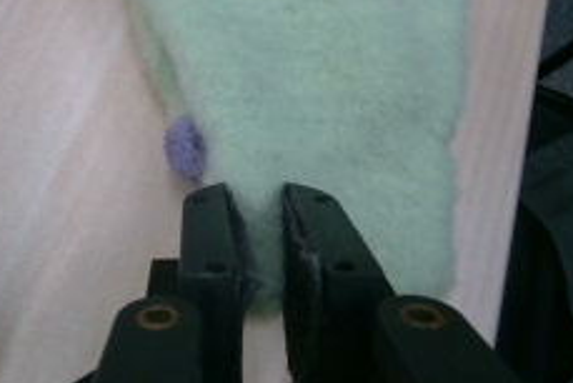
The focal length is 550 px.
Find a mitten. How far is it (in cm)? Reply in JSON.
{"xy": [296, 78], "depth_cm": 10.3}
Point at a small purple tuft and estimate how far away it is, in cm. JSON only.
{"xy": [186, 148], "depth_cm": 10.5}
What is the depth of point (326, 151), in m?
0.10
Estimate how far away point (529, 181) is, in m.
0.24
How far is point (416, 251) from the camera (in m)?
0.10
